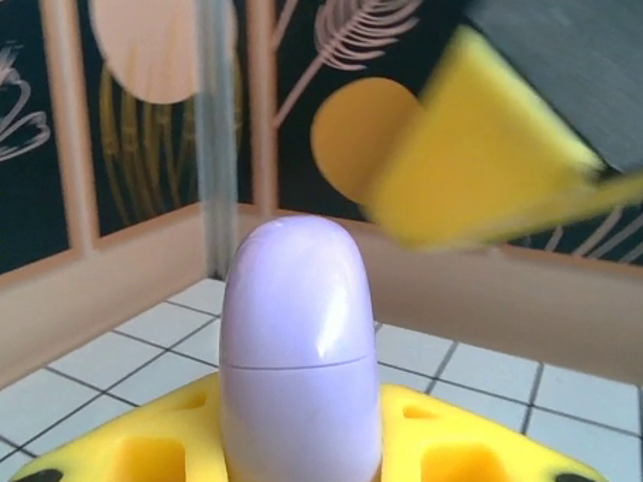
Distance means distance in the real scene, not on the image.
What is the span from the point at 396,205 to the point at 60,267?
65.8 centimetres

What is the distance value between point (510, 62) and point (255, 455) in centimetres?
7.4

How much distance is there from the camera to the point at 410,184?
107mm

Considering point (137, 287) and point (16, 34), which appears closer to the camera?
point (16, 34)

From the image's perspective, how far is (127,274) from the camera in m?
0.778

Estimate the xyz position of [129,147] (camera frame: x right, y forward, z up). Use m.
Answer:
(-0.260, 0.741, 0.126)

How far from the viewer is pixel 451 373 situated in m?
0.644

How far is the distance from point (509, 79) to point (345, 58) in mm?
695

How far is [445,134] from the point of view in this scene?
101 millimetres

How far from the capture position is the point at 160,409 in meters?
0.076

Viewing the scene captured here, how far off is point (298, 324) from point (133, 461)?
0.028m

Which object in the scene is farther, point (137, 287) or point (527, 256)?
point (137, 287)

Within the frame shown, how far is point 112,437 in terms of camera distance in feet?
0.226

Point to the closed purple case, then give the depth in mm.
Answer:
(296, 358), 63 mm

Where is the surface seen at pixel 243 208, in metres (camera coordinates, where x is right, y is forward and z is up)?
(-0.127, 0.908, 0.054)

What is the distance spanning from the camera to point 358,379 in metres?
0.066

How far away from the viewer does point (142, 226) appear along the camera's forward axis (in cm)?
78.5

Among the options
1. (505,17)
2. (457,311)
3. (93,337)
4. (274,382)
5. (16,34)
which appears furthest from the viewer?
(457,311)
